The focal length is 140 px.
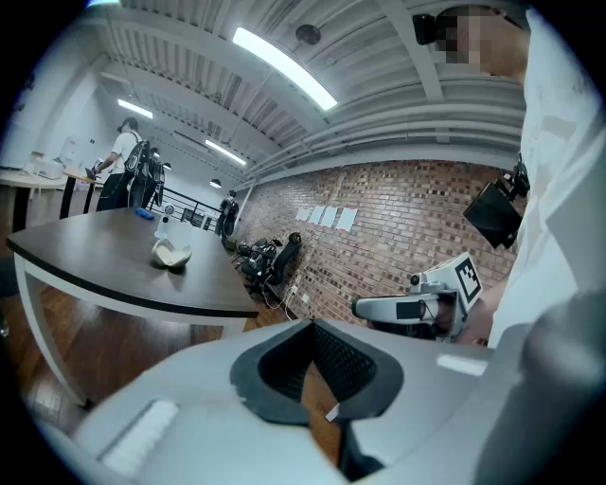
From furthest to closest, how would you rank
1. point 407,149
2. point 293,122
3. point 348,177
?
1. point 293,122
2. point 348,177
3. point 407,149

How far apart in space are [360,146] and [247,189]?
13.745 feet

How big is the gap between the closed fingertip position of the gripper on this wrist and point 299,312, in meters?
1.81

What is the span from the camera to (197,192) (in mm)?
4338

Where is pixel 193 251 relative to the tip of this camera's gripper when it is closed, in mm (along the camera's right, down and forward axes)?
(-560, -20, 490)

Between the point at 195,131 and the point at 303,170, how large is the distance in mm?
3816

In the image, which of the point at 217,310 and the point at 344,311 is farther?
the point at 344,311

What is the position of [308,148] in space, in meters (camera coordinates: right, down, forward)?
(0.043, -1.652, 2.172)

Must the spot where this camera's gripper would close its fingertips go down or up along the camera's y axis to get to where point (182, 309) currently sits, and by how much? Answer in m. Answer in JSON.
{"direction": "down", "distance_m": 0.099}

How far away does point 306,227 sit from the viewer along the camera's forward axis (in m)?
2.13

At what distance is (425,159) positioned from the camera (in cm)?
112.1

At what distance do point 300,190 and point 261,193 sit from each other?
202.6 centimetres

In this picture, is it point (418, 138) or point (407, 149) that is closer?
point (418, 138)

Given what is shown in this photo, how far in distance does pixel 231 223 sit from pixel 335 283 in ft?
9.53

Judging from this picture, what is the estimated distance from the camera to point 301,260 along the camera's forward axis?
1989mm

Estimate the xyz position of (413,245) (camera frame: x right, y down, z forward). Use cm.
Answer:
(92.2, 0.9, 106.0)

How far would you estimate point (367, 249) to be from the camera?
4.458ft

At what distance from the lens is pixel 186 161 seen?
3.79 metres

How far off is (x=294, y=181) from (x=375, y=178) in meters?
1.80

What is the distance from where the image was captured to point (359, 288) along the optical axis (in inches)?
51.28

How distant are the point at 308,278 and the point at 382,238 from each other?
3.296ft

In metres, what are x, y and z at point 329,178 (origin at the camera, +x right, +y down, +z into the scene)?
(0.369, -1.049, 2.127)

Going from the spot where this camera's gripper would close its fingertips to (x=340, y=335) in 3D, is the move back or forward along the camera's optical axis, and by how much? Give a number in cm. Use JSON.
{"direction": "back", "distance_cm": 3.5}

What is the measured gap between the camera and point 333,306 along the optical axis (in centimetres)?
143.4

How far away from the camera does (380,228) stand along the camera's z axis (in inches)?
52.22

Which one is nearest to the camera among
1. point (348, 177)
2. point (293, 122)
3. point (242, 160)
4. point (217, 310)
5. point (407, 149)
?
point (217, 310)
